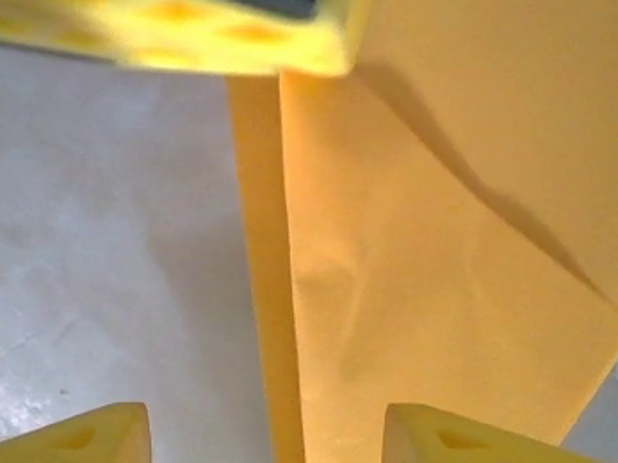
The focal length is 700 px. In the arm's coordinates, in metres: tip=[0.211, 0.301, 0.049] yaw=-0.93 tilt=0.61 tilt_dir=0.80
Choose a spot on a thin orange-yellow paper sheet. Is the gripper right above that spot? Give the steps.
Thin orange-yellow paper sheet: pixel (602, 24)
Where the gripper would land: (291, 392)
Error right in the picture ≈ 0.063 m
Error up in the picture ≈ 0.071 m
Picture right, in the arm's axes = (cos(yaw), sin(yaw)) = (cos(-0.93), sin(-0.93)) = (0.598, -0.802)
Picture up, in the arm's axes = (-sin(yaw), cos(yaw)) = (0.802, 0.598)
Move = error right · picture right + error up · picture up = 0.063 · (0.598, -0.802) + 0.071 · (0.802, 0.598) = (0.095, -0.008) m
New position = tip + move = (0.211, 0.301) + (0.095, -0.008) = (0.306, 0.293) m
Length of the move = √(0.095² + (-0.008)²) = 0.095 m
Lined up (within 0.02 m)? 0.095 ≥ 0.02, so no
